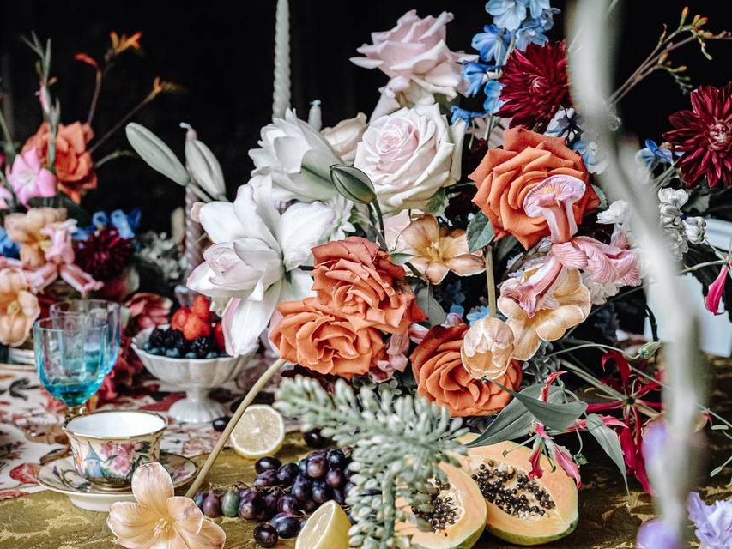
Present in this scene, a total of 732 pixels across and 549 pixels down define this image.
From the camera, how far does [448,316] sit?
0.83 m

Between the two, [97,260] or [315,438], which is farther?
[97,260]

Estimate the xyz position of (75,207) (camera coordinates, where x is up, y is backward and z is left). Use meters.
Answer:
(0.11, -1.38, 0.49)

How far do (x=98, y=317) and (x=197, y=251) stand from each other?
23cm

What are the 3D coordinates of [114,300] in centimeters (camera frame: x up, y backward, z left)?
(-4, -133, 41)

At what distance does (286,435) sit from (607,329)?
42 cm

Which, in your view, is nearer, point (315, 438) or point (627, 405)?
point (627, 405)

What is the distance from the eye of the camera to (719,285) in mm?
697

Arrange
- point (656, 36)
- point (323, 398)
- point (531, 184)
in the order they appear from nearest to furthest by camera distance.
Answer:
point (323, 398), point (531, 184), point (656, 36)

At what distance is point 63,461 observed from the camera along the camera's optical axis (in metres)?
0.87

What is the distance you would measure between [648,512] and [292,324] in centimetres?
40

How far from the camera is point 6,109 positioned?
3.47 metres

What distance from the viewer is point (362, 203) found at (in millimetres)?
789

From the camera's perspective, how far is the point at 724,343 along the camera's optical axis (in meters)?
1.77

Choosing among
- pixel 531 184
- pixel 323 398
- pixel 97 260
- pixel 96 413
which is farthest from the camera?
pixel 97 260

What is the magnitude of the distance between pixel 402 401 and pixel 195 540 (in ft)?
1.05

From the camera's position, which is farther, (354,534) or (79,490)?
(79,490)

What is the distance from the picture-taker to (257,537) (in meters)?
0.73

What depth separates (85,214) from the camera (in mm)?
1389

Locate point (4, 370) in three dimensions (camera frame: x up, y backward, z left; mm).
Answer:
(-156, -1336, 587)

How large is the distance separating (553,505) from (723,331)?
122cm

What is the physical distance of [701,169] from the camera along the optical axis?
2.51 feet

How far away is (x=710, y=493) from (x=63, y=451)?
0.73m
